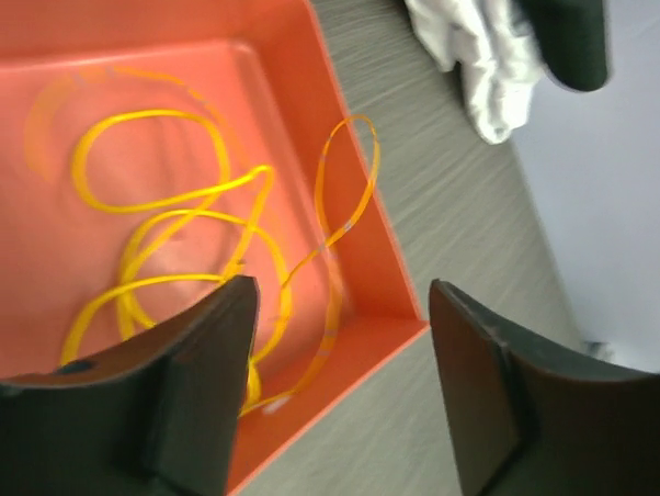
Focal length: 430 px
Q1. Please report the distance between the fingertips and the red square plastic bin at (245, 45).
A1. 178 millimetres

